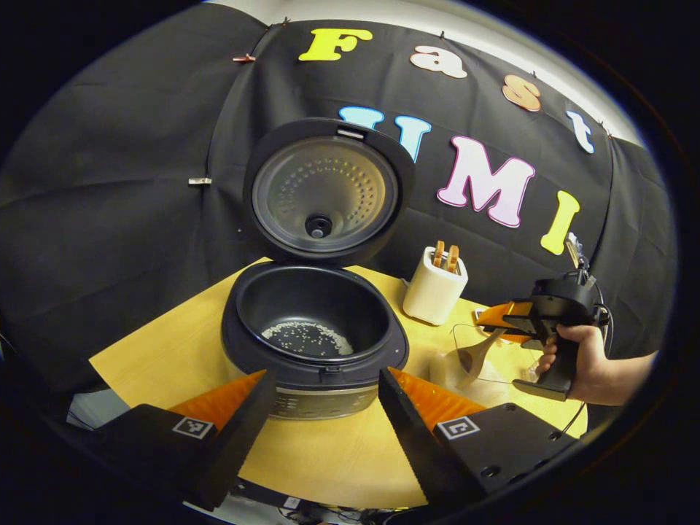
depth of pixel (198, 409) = 2.8 inches
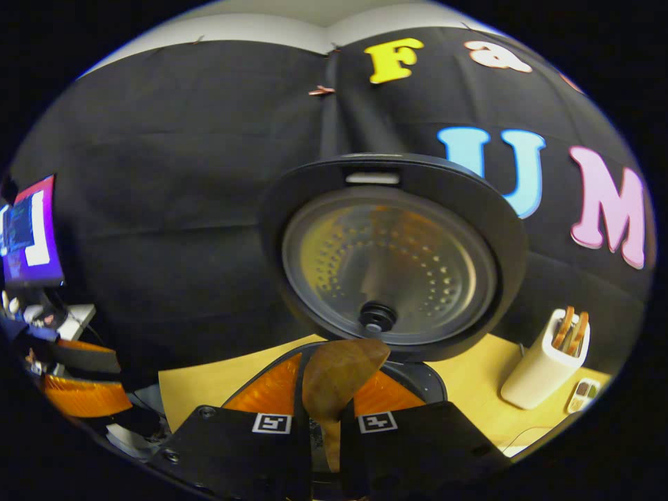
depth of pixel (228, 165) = 31.4 inches
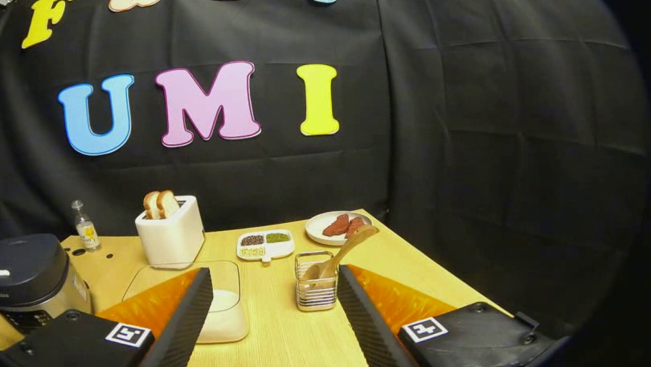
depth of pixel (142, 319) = 2.8 inches
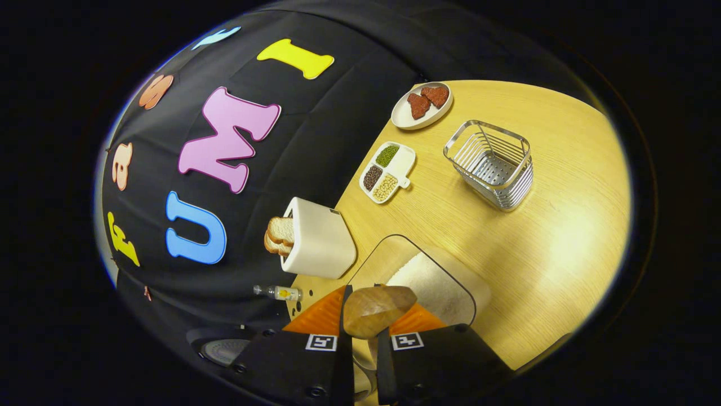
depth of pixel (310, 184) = 24.5 inches
